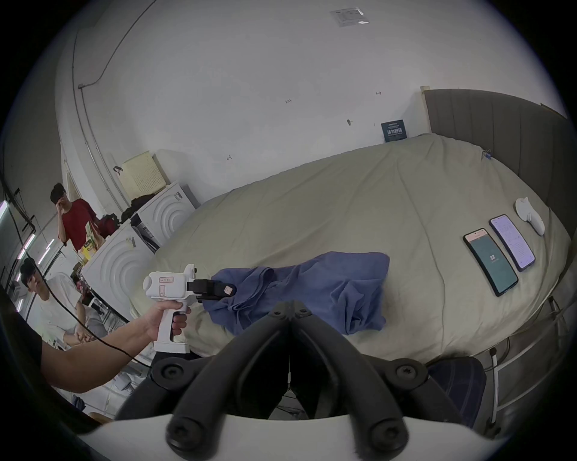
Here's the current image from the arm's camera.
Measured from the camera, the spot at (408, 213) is 37cm away.
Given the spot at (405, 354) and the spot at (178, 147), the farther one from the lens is the spot at (178, 147).
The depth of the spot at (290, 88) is 90cm.
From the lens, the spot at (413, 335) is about 19cm away.
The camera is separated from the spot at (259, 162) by 129cm.
